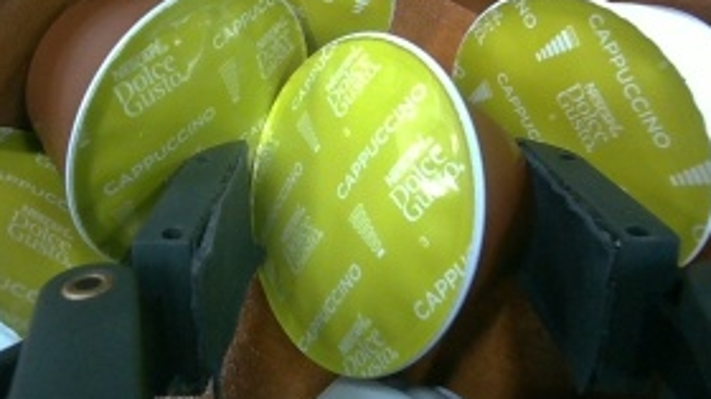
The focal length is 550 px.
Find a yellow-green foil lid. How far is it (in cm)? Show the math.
Position in the image: (366, 171)
Opposite edges: (369, 34), (369, 377)
Size in the image = 377 − 34 = 343 px
Physical size ≈ 4.9 cm
Depth = focal length × physical size / size in the image = 550 × 4.9 / 343 = 7.9 cm
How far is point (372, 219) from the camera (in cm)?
7.4
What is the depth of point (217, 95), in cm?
9.2
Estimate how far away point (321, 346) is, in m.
0.079
